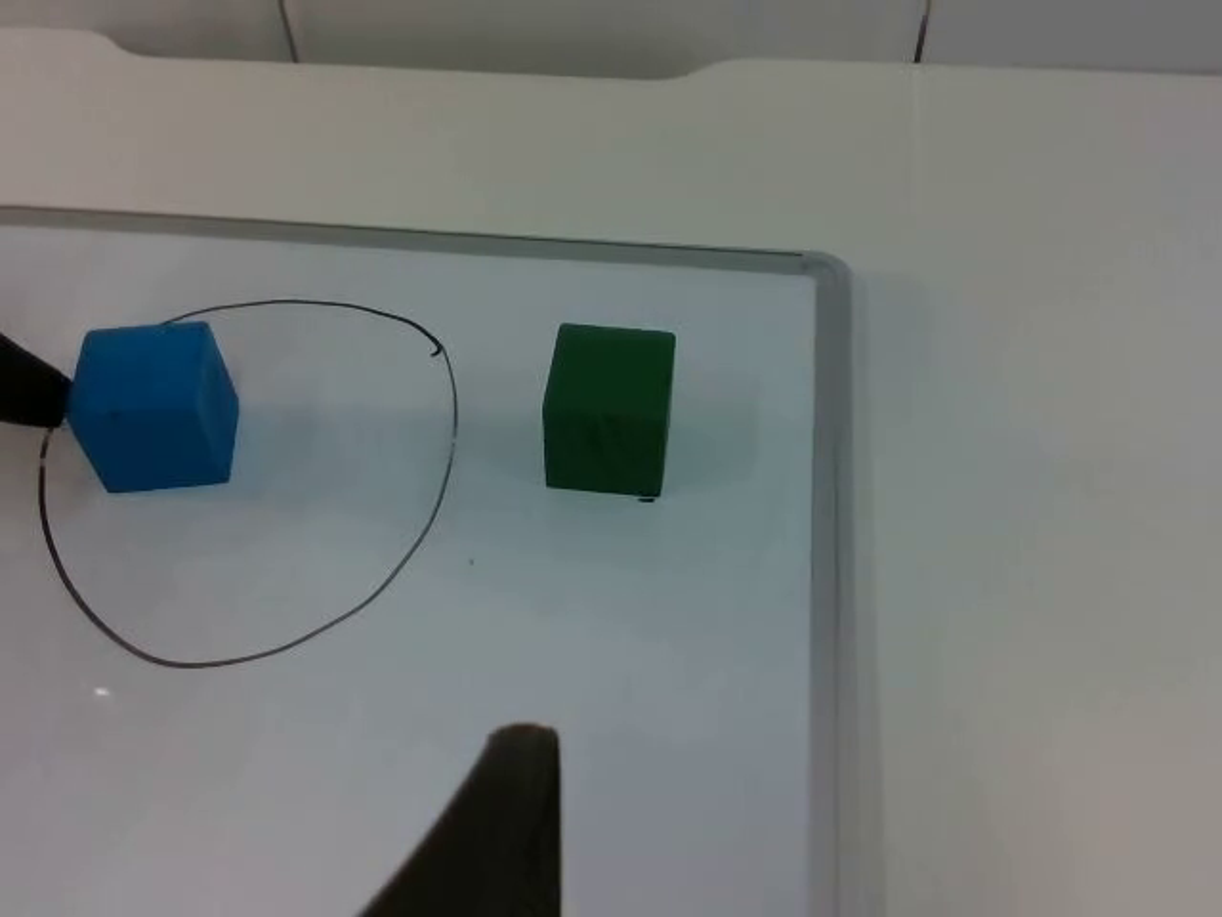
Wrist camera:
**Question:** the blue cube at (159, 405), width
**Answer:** 74 millimeters or so.

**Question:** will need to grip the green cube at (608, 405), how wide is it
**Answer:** 49 millimeters wide.

